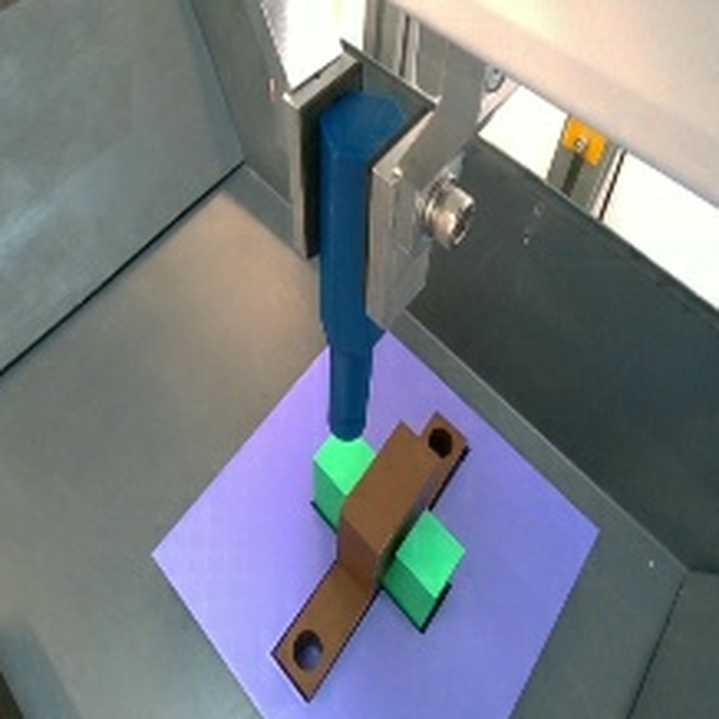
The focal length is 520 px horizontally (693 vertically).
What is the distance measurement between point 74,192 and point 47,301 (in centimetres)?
8.6

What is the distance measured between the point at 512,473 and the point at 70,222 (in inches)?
17.63

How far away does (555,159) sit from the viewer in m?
0.434

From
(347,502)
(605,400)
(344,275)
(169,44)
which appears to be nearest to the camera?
(344,275)

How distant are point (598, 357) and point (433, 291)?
150 millimetres

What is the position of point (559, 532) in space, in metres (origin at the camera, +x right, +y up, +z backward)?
(0.144, -0.094, -0.379)

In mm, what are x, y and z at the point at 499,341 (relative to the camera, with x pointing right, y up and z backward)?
(125, 12, -469)

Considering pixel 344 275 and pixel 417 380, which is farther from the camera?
pixel 417 380

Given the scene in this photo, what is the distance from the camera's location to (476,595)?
0.356 meters

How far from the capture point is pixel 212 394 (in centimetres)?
47.1

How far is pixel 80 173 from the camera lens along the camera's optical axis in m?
0.500

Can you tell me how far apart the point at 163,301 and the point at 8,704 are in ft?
0.937

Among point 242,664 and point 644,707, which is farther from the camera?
point 644,707

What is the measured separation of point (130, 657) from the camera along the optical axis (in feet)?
1.222

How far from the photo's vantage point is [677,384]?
38.6 cm

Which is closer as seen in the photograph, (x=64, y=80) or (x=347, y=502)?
(x=347, y=502)

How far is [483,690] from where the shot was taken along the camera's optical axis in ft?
1.086

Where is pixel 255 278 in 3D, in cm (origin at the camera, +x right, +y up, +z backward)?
(-10.8, 6.3, -53.1)

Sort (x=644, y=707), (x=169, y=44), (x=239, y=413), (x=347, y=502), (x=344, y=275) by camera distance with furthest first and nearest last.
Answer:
(x=169, y=44), (x=239, y=413), (x=644, y=707), (x=347, y=502), (x=344, y=275)

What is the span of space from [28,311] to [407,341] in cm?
36.7

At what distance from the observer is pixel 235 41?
1.784 ft

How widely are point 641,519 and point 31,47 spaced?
0.643 metres

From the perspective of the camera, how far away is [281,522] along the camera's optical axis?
0.368m
